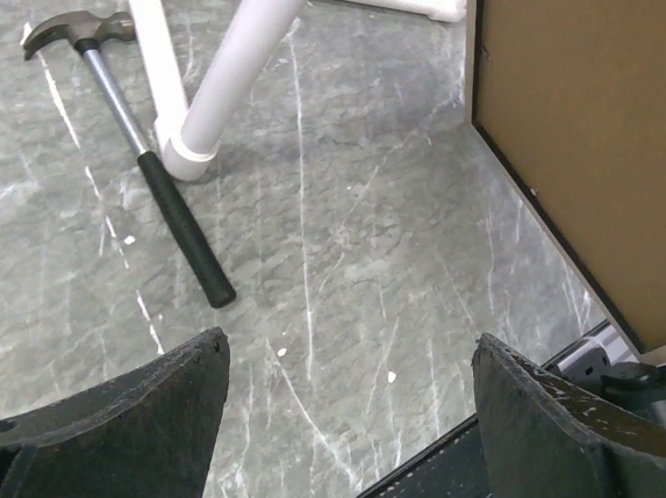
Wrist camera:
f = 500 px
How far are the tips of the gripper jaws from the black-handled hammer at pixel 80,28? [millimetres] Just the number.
366
